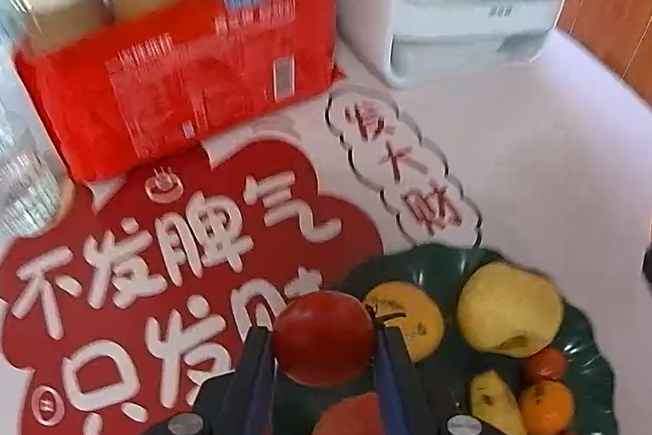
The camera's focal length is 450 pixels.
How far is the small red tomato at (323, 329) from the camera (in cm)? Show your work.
Real size ≈ 2.6 cm
Endpoints: (323, 290), (323, 386)
Size in pixels = 386 − 290 = 96 px
Depth = focal length × real size / size in pixels = 450 × 2.6 / 96 = 12.2 cm
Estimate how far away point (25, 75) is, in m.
0.27
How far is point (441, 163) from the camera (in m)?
0.40
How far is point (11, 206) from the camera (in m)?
0.34
